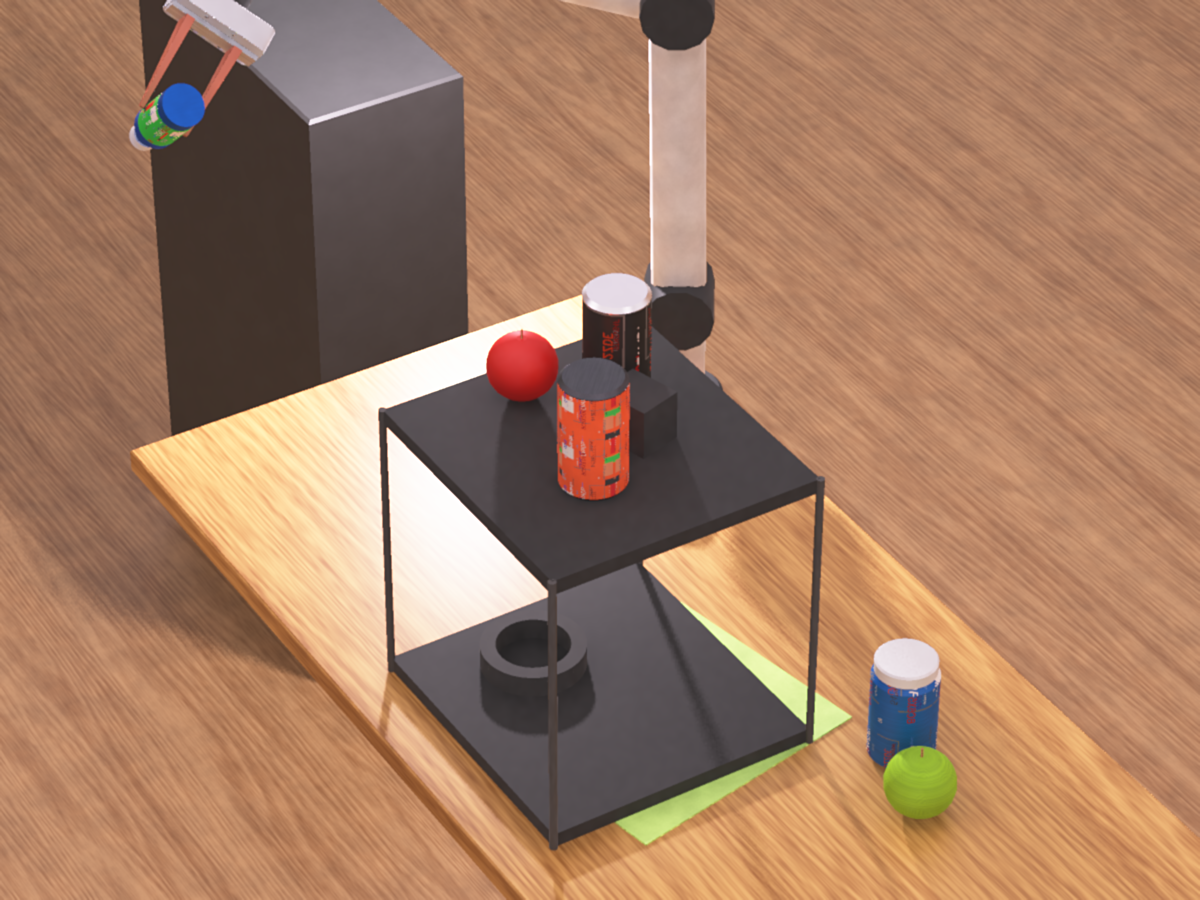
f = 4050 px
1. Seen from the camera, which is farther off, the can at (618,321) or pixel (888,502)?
pixel (888,502)
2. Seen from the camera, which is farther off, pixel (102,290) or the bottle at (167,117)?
pixel (102,290)
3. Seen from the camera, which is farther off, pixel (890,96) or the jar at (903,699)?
pixel (890,96)
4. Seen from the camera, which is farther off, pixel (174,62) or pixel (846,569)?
pixel (174,62)
